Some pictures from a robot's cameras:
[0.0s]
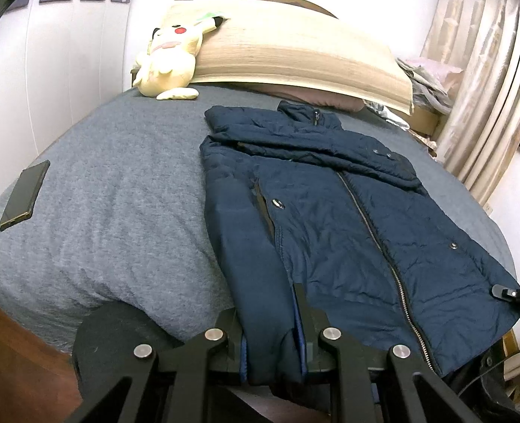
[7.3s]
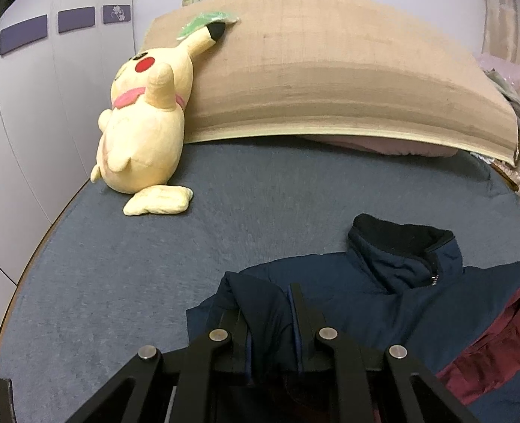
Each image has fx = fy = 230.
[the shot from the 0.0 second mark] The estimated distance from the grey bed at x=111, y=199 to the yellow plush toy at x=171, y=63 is 19.2 in.
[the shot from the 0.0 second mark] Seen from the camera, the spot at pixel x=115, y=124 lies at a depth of 15.2 in.
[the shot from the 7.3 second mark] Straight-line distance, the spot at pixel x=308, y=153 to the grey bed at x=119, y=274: 15.8 in.
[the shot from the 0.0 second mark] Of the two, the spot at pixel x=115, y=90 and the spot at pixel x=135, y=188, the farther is the spot at pixel x=115, y=90.
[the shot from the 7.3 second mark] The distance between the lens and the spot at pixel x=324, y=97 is 15.3 in.
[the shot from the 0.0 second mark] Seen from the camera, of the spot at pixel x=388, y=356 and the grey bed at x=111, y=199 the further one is the grey bed at x=111, y=199.
